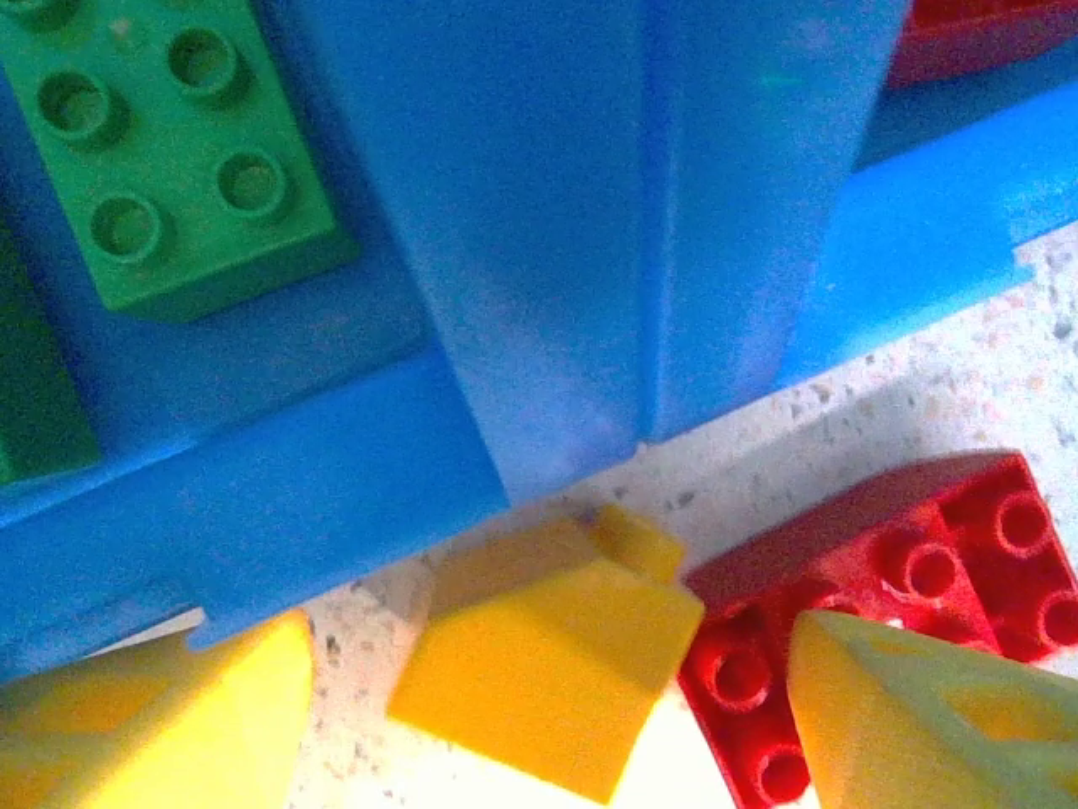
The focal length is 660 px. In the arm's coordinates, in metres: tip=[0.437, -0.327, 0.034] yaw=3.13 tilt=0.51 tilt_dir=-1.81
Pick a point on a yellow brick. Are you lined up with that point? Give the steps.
Yellow brick: at (539, 666)
Spot straight below the gripper: (547, 644)
Gap right in the image ≈ -0.003 m
Gap up in the image ≈ 0.002 m
Image right, in the arm's axes = (cos(yaw), sin(yaw)) = (cos(3.13), sin(3.13)) = (-1.000, 0.012)
Image up, in the arm's axes = (-sin(yaw), cos(yaw)) = (-0.012, -1.000)
Move = gap right × image right + gap up × image up = -0.003 × (-1.000, 0.012) + 0.002 × (-0.012, -1.000) = (0.003, -0.002) m
Target = tip + move = (0.437, -0.327) + (0.003, -0.002) = (0.440, -0.329) m
Distance to move = √(0.003² + (-0.002)²) = 0.004 m
Lined up (within 0.02 m)? 0.004 < 0.02, so yes
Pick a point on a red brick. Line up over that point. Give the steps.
Red brick: at (910, 558)
Spot straight below the gripper: (547, 644)
Gap right in the image ≈ 0.052 m
Gap up in the image ≈ 0.013 m
Image right, in the arm's axes = (cos(yaw), sin(yaw)) = (cos(3.13), sin(3.13)) = (-1.000, 0.012)
Image up, in the arm's axes = (-sin(yaw), cos(yaw)) = (-0.012, -1.000)
Move = gap right × image right + gap up × image up = 0.052 × (-1.000, 0.012) + 0.013 × (-0.012, -1.000) = (-0.052, -0.012) m
Target = tip + move = (0.437, -0.327) + (-0.052, -0.012) = (0.385, -0.339) m
Distance to move = √((-0.052)² + (-0.012)²) = 0.053 m
Lined up before the move (within 0.02 m)? 0.053 ≥ 0.02, so no
